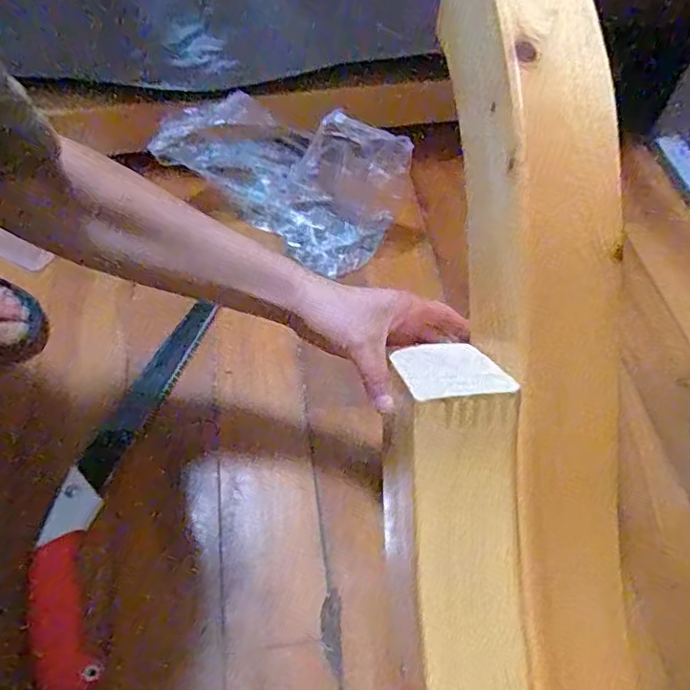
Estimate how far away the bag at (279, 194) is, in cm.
70.8
